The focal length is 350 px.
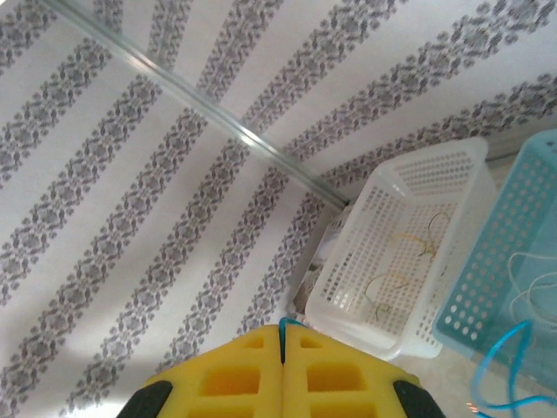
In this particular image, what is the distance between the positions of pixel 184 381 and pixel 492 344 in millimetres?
476

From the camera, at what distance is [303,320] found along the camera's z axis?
790 millimetres

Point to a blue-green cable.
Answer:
[502,355]

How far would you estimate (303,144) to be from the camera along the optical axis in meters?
0.880

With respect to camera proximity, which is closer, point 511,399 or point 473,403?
point 511,399

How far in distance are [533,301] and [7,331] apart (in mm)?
897

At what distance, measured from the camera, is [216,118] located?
35.58 inches

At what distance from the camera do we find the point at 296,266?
96.1 centimetres

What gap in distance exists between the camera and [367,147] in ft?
2.533

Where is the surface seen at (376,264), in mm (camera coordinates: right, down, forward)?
(193, 109, 675)

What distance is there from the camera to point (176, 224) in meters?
0.841

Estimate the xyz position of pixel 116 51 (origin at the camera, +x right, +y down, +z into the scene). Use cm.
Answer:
(-39.0, -37.8, 82.5)

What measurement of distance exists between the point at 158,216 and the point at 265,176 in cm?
30.4

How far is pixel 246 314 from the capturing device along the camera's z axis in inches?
34.81

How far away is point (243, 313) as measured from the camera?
2.891ft

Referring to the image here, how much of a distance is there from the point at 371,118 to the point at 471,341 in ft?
1.438

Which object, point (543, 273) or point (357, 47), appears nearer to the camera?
point (543, 273)

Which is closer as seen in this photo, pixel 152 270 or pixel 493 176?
pixel 493 176
